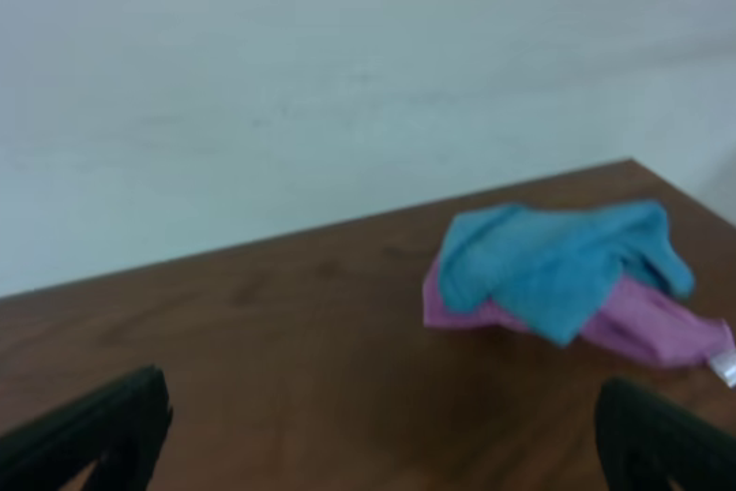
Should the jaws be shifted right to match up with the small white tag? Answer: yep
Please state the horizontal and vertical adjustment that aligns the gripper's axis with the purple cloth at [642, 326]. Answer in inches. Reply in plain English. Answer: Go 8.3 in to the right and 5.4 in down.
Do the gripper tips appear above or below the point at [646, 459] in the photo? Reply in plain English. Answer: The gripper tips appear above the point at [646, 459] in the photo.
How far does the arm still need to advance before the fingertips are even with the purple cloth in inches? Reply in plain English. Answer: Approximately 8.8 in.
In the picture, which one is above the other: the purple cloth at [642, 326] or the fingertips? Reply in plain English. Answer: In the picture, the purple cloth at [642, 326] is above the fingertips.
